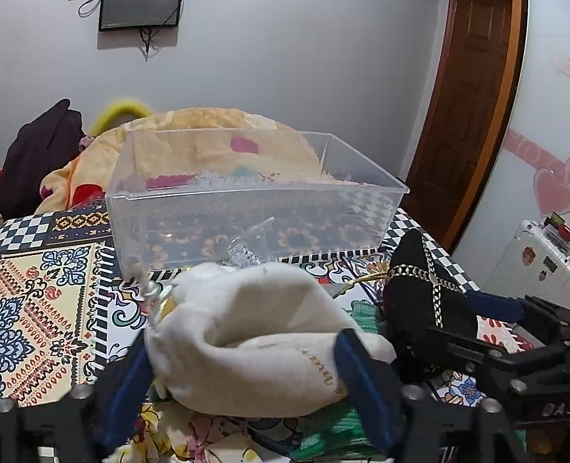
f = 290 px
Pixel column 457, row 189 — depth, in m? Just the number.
1.919
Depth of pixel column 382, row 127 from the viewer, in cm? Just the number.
210.0
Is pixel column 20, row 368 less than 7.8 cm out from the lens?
Nope.
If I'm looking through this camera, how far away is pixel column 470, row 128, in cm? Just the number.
172.6
